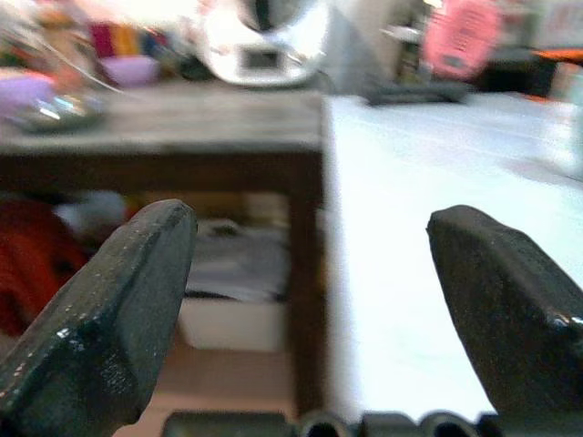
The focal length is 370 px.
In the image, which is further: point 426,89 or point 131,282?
point 426,89

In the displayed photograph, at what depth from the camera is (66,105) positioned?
0.655 metres

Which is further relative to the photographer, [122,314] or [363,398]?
[363,398]

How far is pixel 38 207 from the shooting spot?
0.907 m

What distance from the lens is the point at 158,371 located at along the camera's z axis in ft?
0.255

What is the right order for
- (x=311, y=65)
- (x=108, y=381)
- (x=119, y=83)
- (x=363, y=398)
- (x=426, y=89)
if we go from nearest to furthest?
(x=108, y=381), (x=363, y=398), (x=426, y=89), (x=311, y=65), (x=119, y=83)

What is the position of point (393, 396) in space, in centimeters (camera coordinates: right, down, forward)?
(3.9, 7.1, 14.2)

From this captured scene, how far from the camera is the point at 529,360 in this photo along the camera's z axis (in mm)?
64

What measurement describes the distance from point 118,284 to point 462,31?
2.683ft

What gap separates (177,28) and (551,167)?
3.400ft

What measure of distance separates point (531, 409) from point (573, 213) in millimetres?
284

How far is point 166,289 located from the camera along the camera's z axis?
0.259 feet

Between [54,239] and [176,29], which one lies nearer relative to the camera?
[54,239]

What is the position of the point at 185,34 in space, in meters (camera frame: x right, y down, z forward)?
(-0.300, -0.506, 1.036)

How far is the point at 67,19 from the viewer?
104.3 cm

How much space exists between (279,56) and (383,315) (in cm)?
78.2

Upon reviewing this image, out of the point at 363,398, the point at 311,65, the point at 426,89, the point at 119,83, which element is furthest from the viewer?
the point at 119,83

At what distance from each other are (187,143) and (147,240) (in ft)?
1.548

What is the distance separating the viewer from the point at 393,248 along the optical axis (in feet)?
0.803

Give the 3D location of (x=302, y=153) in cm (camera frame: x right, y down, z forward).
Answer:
(1.6, -8.5, 52.2)

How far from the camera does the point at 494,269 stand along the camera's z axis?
2.88 inches

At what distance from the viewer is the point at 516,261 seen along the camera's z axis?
0.231 feet
